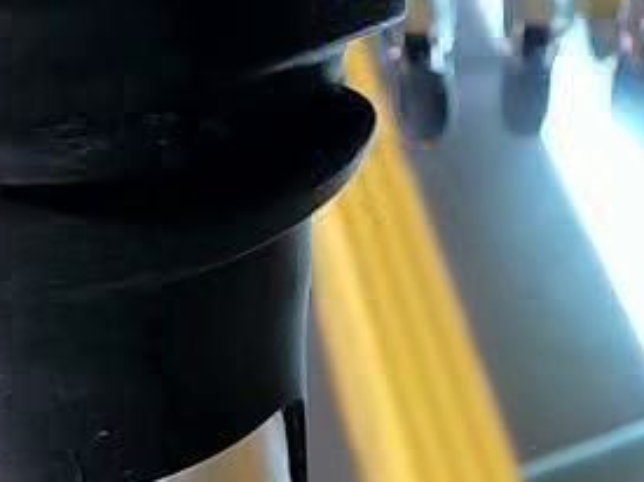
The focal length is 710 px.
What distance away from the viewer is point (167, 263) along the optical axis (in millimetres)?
61

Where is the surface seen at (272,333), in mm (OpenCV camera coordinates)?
(-5, 9, 74)

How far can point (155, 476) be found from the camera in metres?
0.073

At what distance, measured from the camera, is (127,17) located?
5.2cm

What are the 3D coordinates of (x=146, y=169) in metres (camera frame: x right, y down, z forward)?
(-0.013, -0.006, 0.058)

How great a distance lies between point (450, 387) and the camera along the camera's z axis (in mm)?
371

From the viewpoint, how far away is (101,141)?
0.056 metres

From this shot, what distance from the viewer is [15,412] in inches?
2.68

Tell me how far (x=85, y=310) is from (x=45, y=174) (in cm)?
1.2

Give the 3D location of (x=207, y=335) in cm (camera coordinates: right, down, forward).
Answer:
(-1.0, 0.9, 6.8)

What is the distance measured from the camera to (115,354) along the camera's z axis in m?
0.066

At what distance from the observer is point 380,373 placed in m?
0.349

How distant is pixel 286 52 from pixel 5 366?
3.5 cm

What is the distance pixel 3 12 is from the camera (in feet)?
0.163
